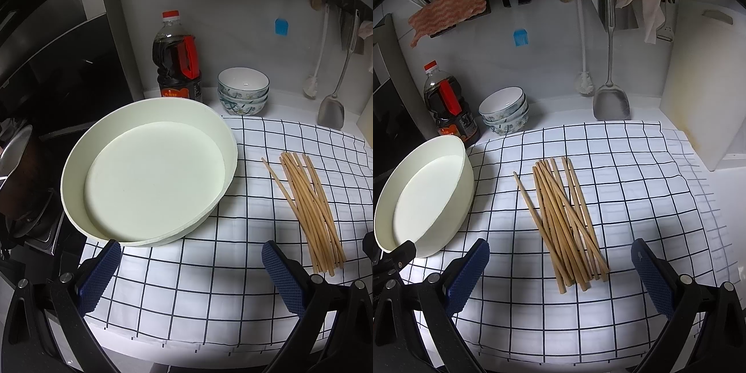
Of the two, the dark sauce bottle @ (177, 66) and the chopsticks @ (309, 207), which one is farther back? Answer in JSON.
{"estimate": "dark sauce bottle"}
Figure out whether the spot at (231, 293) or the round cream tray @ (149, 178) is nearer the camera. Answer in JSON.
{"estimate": "spot at (231, 293)"}
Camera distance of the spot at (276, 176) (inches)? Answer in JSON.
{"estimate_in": 11.4}
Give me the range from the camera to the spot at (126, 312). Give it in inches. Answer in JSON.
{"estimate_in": 7.7}
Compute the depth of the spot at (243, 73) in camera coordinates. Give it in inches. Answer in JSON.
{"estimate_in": 13.5}
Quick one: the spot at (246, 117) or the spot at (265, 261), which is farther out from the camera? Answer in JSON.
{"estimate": "spot at (246, 117)"}
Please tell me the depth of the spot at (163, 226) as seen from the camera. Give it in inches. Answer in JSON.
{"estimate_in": 9.5}
